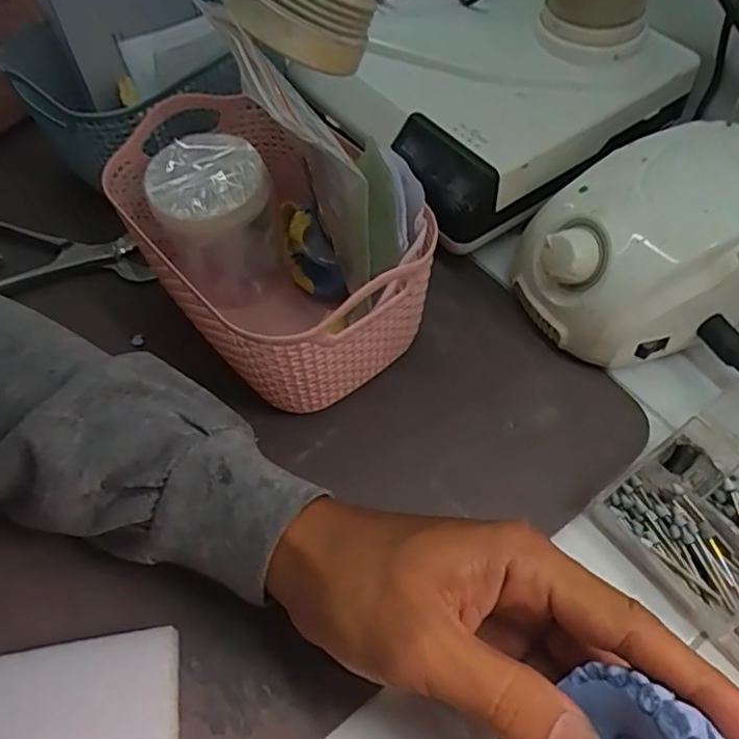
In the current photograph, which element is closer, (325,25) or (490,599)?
(490,599)

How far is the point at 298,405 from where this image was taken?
0.321m

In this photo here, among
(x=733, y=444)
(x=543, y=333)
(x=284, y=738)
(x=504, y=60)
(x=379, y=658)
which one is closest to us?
(x=379, y=658)

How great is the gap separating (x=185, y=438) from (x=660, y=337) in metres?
0.250

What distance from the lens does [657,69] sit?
0.394m

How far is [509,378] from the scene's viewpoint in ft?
1.152

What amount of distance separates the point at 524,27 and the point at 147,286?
0.953 feet

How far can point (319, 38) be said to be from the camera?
277 millimetres

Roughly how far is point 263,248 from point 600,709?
10.97 inches

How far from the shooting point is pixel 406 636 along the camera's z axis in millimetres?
203

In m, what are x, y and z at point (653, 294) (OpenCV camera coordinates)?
(0.145, -0.038, 0.313)

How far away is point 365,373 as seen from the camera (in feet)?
1.094

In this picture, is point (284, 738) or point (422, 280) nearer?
point (284, 738)

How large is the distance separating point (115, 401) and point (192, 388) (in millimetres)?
36

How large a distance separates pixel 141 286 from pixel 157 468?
18.1 cm

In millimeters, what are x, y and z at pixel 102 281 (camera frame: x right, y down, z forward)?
(-170, -55, 403)

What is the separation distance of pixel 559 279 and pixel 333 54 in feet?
0.513

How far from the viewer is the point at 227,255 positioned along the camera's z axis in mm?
358

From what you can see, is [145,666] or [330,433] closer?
[145,666]

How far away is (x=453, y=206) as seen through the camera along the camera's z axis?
0.361 m

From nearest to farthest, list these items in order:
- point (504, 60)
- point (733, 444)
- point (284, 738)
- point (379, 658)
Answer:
point (379, 658), point (284, 738), point (733, 444), point (504, 60)

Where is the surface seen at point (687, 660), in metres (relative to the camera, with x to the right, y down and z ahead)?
(0.102, 0.093, 0.191)

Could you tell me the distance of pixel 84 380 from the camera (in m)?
0.274
